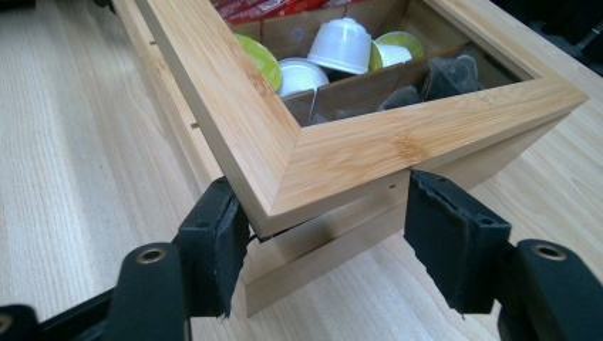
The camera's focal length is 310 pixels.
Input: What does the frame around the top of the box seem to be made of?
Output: Light wood, possibly bamboo
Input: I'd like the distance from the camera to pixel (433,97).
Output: It's 8.2 inches away.
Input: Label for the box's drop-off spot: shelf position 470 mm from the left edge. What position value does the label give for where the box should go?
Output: 470 mm
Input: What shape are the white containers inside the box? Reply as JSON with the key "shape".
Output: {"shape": "tapered round cup"}
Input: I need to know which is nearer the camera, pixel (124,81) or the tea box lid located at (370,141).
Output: The tea box lid located at (370,141) sits closer.
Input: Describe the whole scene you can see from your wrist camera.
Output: My two black gripper fingers are on either side of a corner of a light wooden box on a pale wood-grain surface. The top of the box has a wooden frame around a window, and through it I can see compartments holding white and green capsule-like items, dark items and some red packets.
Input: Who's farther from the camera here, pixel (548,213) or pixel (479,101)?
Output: Pixel (548,213), by depth.
